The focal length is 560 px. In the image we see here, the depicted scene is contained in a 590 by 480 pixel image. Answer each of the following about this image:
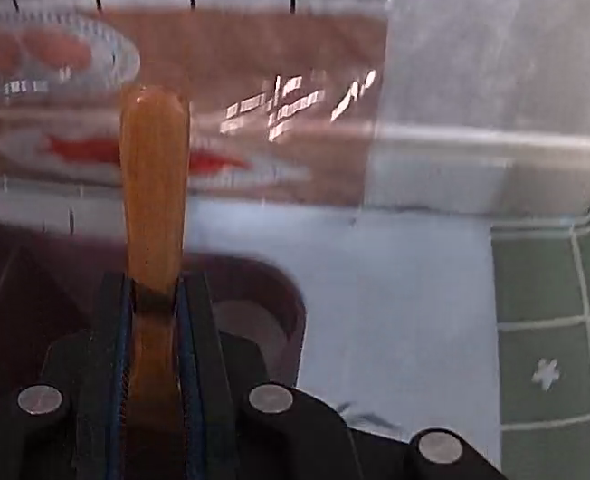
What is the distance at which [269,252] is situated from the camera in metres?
0.273

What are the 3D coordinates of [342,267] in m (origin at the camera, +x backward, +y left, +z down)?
(-0.271, -0.023, 0.014)

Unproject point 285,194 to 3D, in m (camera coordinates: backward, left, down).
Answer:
(-0.277, 0.005, -0.023)

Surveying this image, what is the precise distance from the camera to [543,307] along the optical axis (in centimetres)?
25.9

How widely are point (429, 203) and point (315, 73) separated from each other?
9.2 cm

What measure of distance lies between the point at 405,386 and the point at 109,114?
189 millimetres

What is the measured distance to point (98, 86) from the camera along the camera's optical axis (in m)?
0.241

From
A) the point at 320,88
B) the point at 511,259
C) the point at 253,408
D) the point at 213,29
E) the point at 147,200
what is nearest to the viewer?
the point at 253,408

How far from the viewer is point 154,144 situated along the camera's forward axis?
0.095 meters

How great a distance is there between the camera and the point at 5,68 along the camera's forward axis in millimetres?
233

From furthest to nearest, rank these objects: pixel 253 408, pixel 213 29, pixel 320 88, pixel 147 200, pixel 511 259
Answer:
pixel 511 259, pixel 320 88, pixel 213 29, pixel 147 200, pixel 253 408

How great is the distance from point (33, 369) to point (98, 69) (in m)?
0.138

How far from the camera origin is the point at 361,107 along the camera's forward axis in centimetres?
24.2

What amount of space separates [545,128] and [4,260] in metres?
0.242

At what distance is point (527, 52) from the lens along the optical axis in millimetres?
214

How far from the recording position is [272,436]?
7.9 cm

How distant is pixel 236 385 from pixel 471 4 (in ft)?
0.574

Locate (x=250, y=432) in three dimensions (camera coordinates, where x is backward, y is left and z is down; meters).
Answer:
(-0.081, 0.006, 0.029)

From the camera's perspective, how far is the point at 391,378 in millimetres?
246

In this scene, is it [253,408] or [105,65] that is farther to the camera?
[105,65]

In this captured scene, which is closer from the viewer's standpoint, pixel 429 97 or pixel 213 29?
pixel 213 29

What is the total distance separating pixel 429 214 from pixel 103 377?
0.736 feet
